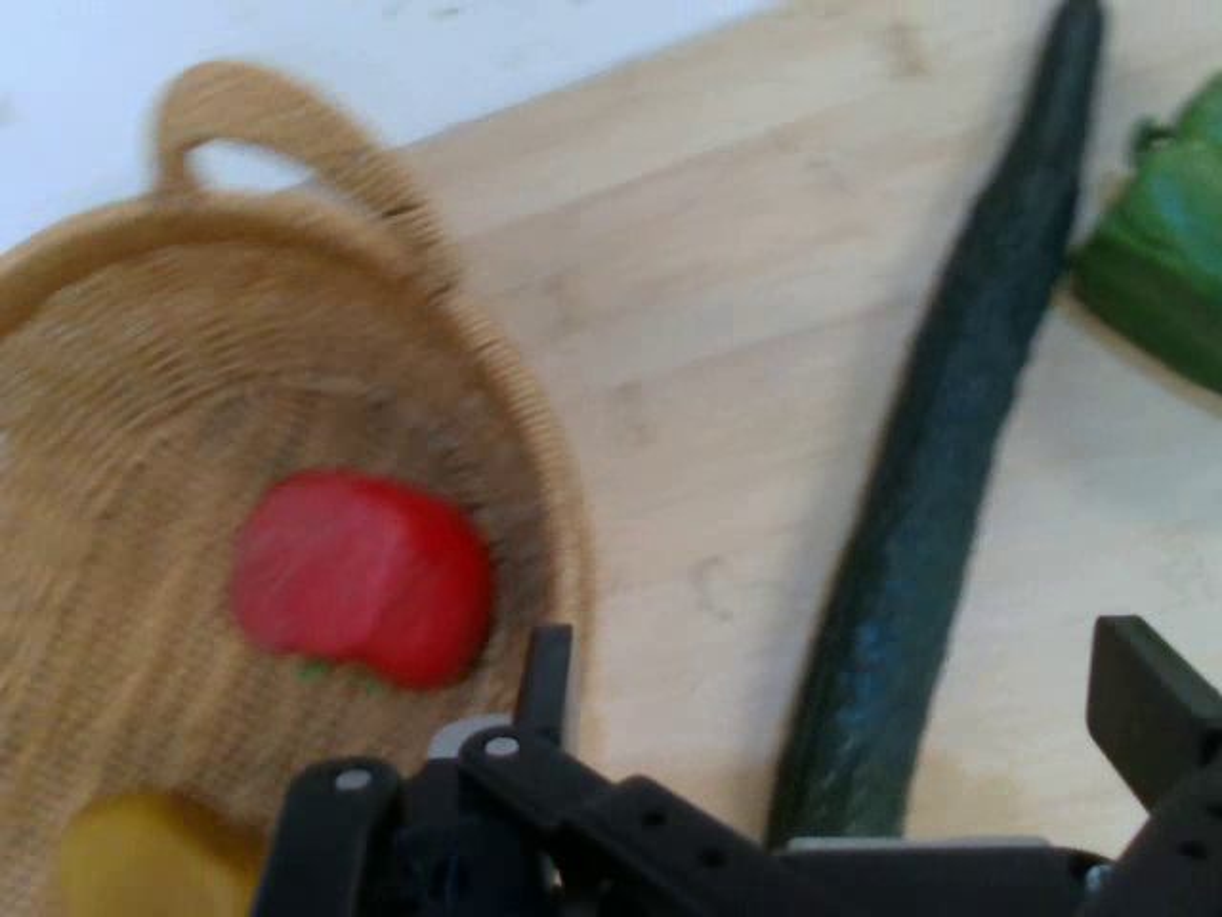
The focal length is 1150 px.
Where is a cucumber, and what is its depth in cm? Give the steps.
Position in the image: (936, 497)
Endpoints: (891, 410), (998, 441)
Apparent span = √((998 - 891)² + (441 - 410)²) = 111 px
True span ≈ 3.3 cm
Depth = focal length × true span / apparent span = 1150 × 3.3 / 111 = 34.2 cm
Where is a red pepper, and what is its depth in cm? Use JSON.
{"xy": [365, 574], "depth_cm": 33.9}
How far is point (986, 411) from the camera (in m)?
0.349
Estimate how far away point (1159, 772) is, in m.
0.146
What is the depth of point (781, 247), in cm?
40.0
